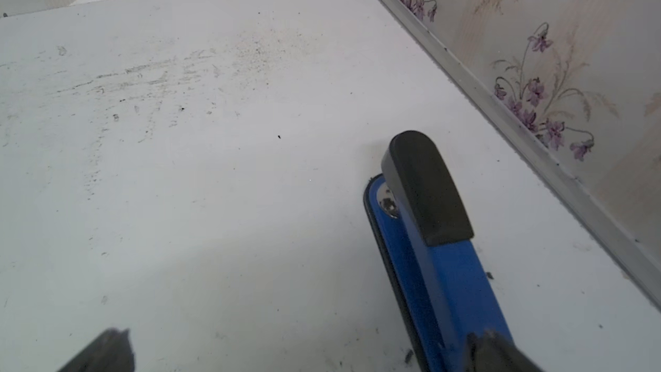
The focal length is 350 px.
Input: What's the distance to the blue stapler at pixel (428, 271) from the camera position?
A) 8 centimeters B) 18 centimeters
Output: B)
Input: right of the claw: the blue stapler at pixel (428, 271)?
A) Yes B) No
Output: A)
